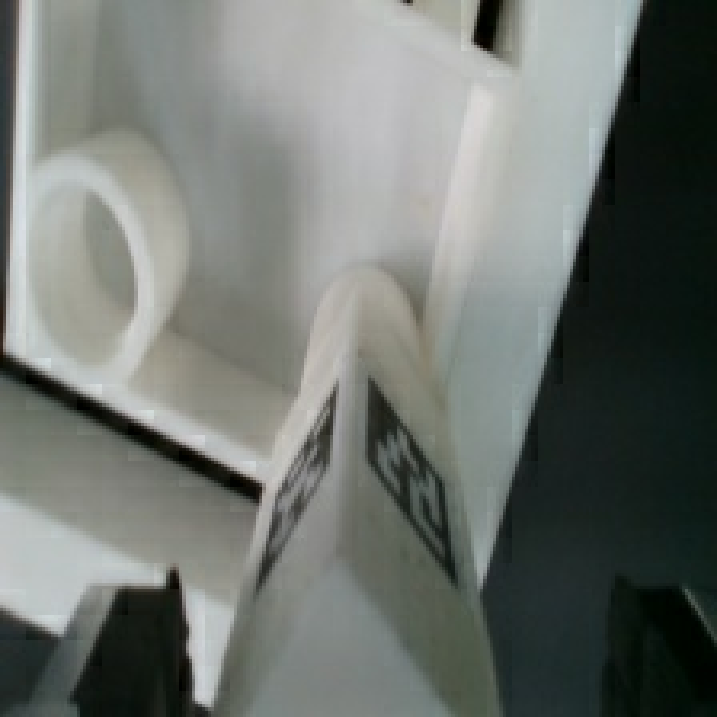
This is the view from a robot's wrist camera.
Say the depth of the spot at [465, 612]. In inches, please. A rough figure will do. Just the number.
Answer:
3
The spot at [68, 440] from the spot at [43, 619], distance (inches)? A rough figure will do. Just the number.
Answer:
1
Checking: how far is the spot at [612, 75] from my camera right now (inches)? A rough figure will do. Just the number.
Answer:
4
